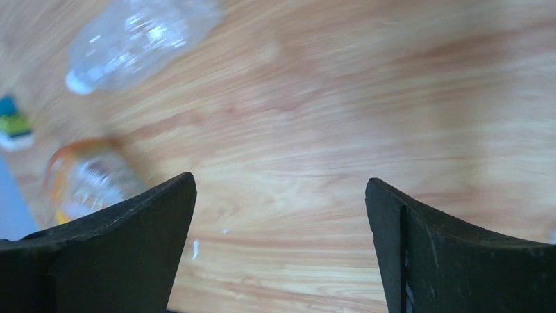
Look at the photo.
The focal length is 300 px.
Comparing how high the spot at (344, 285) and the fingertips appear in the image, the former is lower.
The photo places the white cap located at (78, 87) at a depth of 31.8 centimetres.
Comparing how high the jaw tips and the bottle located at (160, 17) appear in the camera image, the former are lower.
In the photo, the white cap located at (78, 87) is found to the left of the gripper.
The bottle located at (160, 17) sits 14.5 centimetres from the gripper's fingertips.
